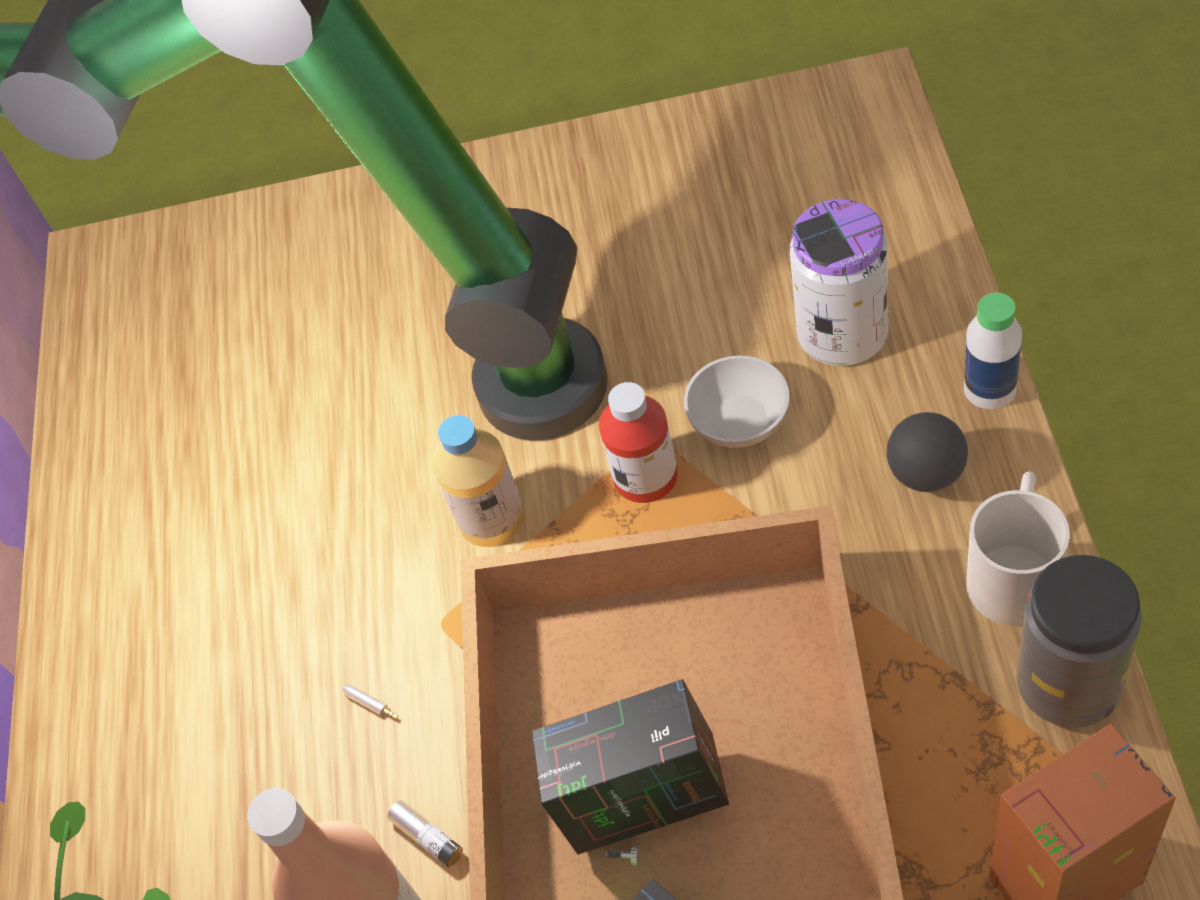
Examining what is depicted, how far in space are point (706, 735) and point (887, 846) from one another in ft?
0.526

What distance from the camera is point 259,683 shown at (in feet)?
4.438

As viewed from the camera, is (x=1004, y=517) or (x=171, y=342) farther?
(x=171, y=342)

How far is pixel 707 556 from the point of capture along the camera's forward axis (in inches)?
51.32

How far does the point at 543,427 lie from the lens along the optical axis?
1.426 metres

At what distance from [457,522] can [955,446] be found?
42.3cm

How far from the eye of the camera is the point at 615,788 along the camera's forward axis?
1.157 meters

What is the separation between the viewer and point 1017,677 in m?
1.237

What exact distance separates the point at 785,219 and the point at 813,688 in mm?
495

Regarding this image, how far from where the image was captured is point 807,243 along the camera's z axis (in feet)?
4.409

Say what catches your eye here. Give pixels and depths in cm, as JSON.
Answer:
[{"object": "ball", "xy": [927, 452], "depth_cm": 130.5}, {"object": "box", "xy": [628, 767], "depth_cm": 115.2}]

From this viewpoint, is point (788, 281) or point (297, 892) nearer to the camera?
point (297, 892)

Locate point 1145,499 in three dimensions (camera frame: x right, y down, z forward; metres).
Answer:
(0.701, 0.064, 2.067)

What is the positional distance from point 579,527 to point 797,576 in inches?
7.67

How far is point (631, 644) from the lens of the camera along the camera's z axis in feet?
4.313

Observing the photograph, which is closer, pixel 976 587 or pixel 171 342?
pixel 976 587

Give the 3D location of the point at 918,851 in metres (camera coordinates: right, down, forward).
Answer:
(0.235, 0.296, 1.187)

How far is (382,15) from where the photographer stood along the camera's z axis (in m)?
2.826
